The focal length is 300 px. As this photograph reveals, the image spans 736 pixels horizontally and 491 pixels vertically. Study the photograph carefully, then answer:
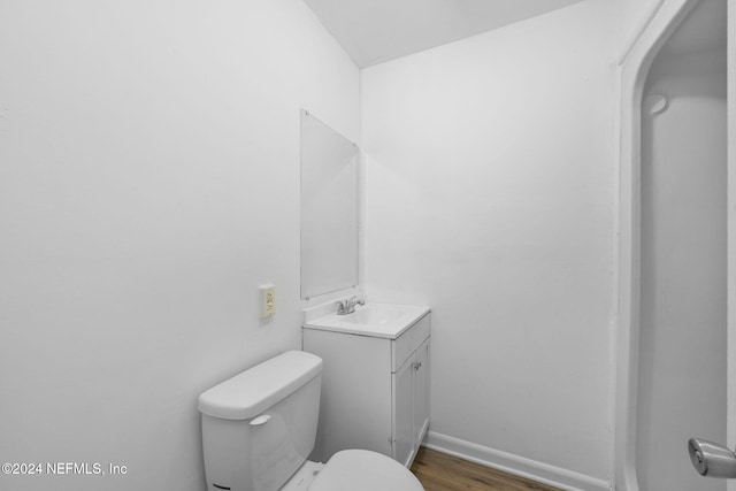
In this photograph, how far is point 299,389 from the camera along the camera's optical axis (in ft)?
3.64

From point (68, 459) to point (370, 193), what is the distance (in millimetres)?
1705

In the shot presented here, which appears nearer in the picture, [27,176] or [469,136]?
[27,176]

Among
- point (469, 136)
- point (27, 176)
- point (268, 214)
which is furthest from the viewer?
point (469, 136)

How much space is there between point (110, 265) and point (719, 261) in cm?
212

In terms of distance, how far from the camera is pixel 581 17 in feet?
4.87

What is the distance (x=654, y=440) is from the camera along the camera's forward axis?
1.29 m

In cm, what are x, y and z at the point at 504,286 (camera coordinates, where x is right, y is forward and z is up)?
(75, 165, -23)

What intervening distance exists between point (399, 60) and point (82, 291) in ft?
6.47

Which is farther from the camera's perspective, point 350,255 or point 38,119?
point 350,255

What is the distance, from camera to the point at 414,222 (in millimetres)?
1869

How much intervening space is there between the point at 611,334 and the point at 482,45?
65.5 inches

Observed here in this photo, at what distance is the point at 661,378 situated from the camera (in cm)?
128

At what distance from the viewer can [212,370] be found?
1.05 metres

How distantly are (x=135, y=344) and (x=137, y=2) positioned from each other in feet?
3.15

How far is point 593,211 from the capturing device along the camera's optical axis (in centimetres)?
147

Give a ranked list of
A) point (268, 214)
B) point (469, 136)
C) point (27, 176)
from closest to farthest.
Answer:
1. point (27, 176)
2. point (268, 214)
3. point (469, 136)

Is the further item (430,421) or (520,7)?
(430,421)

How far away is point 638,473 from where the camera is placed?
1.31 meters

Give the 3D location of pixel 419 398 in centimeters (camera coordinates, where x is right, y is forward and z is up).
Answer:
(28, 164, -84)

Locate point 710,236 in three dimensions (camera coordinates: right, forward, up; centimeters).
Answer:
(138, 121, 4)

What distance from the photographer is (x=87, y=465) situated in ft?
2.45

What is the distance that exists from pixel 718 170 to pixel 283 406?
188 centimetres
